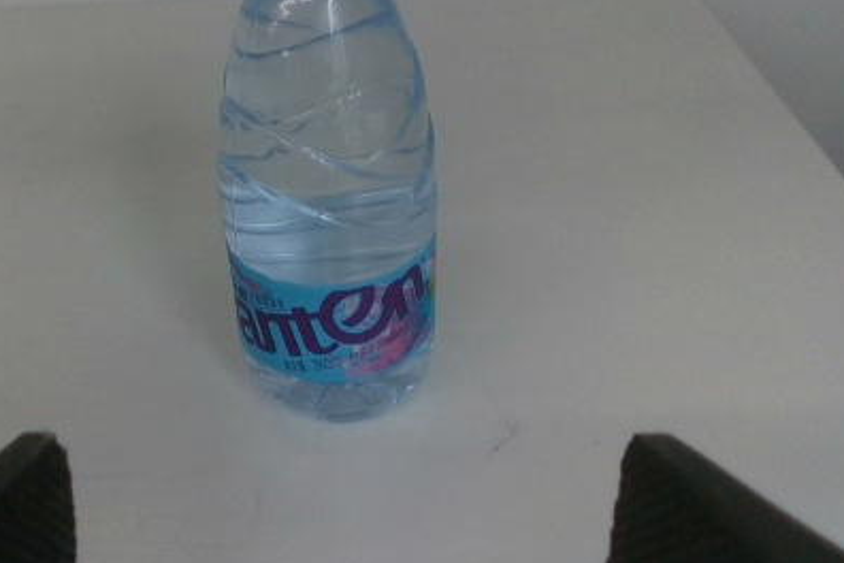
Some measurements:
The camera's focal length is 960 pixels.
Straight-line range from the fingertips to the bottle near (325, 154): one hundred fifty-one millimetres.
